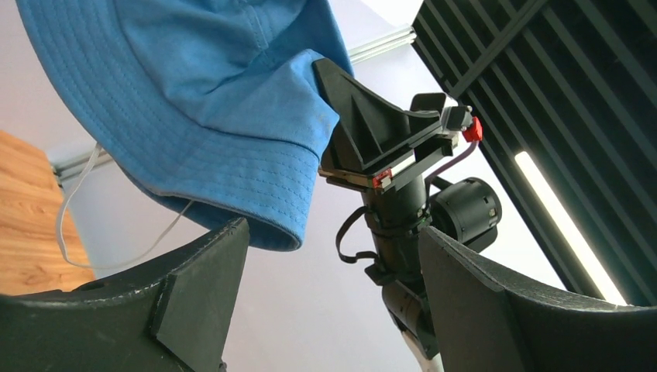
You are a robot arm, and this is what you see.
Question: In the camera image, which side of the brim seen at (247, 177) is the hand on: right or left?
[a] left
[b] right
Answer: b

Question: Compared to the blue hat seen at (181, 77), which way vertically is the brim seen at (247, 177) in the image, down or up?
[a] up
[b] down
Answer: b

Question: Is the gripper located left or right of the blue hat seen at (181, 77) in the camera view?
[a] right
[b] left
Answer: a

